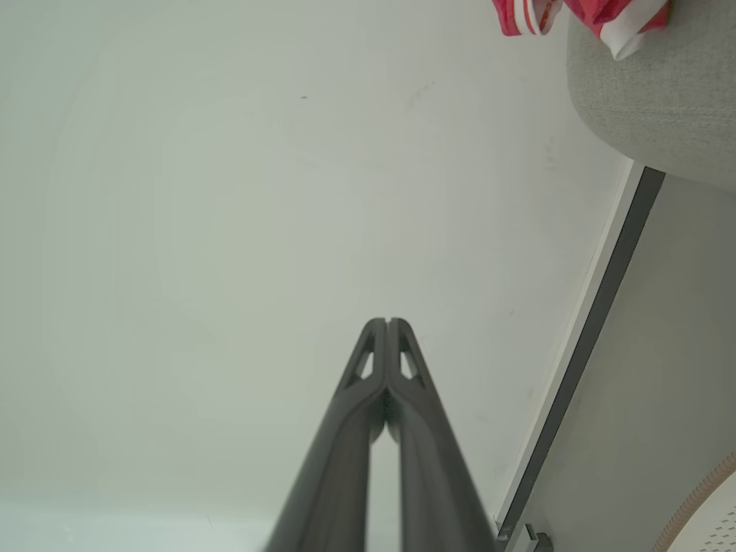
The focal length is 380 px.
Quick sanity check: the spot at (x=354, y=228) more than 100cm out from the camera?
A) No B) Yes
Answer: A
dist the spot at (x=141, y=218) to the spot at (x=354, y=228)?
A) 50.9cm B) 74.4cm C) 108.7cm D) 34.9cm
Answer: D
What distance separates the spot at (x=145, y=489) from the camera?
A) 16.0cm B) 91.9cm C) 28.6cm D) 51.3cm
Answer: B
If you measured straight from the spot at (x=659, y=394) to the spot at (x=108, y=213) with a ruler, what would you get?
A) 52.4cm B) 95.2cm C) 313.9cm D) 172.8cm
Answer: B
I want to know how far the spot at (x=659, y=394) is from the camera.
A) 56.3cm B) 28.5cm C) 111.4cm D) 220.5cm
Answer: A
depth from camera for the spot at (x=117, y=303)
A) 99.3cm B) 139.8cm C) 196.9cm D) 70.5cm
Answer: D
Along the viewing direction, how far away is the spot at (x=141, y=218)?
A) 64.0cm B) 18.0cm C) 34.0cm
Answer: A
